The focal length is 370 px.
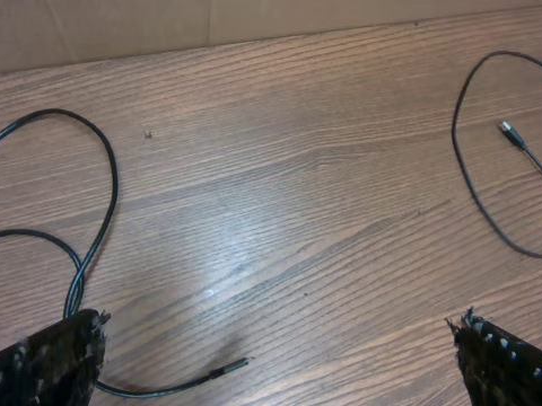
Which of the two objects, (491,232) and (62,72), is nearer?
(62,72)

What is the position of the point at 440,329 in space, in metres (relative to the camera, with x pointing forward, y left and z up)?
(0.403, -0.192, -0.144)

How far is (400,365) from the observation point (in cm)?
38.5

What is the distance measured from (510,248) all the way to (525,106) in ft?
0.724

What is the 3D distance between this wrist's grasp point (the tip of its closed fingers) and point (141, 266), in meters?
0.297

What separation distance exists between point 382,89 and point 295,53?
122 millimetres

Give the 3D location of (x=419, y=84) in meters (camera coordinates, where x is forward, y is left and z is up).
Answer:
(0.486, -0.201, 0.161)

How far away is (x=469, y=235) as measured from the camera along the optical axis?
442 millimetres

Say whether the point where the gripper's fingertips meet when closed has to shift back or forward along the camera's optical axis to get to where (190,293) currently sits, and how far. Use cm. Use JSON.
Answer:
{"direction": "forward", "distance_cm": 26.8}

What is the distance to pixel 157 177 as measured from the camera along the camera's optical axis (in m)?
0.386

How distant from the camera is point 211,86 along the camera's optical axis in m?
0.425

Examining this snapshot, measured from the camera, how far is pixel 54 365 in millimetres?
77

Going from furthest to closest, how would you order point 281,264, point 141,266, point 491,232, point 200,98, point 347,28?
point 347,28 > point 491,232 > point 200,98 > point 281,264 > point 141,266

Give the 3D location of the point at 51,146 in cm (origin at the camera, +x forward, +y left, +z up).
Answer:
(37.4, 21.9, 5.7)

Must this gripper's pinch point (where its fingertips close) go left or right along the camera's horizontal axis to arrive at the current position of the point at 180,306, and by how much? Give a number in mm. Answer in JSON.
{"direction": "left", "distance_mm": 91}

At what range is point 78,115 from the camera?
38.5cm

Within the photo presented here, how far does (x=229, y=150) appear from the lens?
1.343ft

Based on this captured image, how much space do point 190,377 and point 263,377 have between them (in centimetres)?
7.0

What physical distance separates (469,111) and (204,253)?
0.401 m

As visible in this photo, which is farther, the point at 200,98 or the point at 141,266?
the point at 200,98

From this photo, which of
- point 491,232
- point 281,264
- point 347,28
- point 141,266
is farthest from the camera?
point 347,28

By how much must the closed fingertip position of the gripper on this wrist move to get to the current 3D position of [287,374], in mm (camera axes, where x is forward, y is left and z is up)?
(266, -13, -137)

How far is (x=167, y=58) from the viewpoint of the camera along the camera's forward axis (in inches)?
16.65

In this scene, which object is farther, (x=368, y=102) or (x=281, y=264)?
(x=368, y=102)

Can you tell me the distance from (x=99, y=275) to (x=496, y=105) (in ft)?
1.792

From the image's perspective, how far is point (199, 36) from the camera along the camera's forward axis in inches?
16.57
